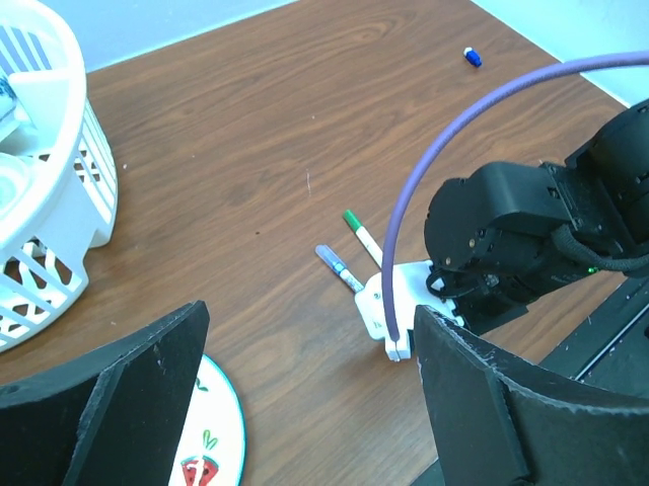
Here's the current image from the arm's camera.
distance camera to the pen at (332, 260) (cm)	45
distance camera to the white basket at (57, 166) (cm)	32
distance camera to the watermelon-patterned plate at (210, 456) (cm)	35
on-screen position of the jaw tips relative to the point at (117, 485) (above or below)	above
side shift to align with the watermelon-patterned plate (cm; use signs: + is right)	-10
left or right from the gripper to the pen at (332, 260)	right
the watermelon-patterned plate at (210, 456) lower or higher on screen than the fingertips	lower
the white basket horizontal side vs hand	left
